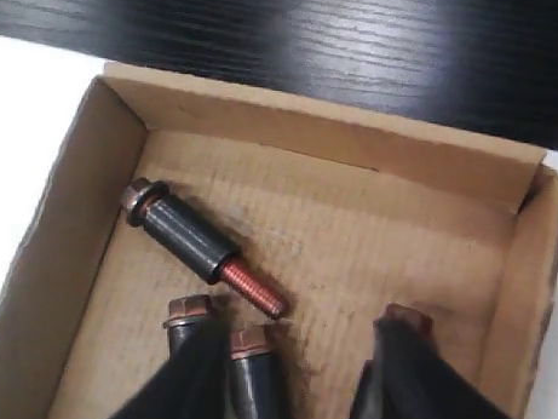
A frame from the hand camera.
### What is the depth value of the cardboard box @ (279, 128)? Round it.
21 centimetres

### Measure how far the cardboard box @ (279, 128) and the point at (289, 369) are from each other. Round it.
9 centimetres

### What's the camera depth reading for the point at (525, 57)? Round it.
22 centimetres

### Camera distance of the point at (289, 369)? Round it.
21 centimetres

### Quick one: the point at (489, 292) or the point at (52, 49), which is farther out from the camera?
The point at (52, 49)

